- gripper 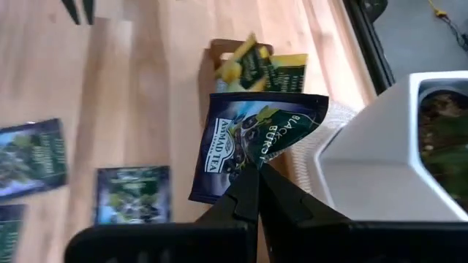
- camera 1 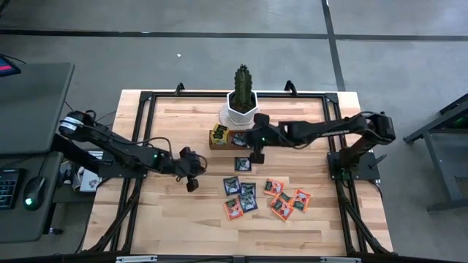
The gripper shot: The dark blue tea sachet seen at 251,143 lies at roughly 4.7 inches from the camera.
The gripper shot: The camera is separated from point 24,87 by 8.8 inches.
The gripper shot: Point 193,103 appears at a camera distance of 10.8 inches.
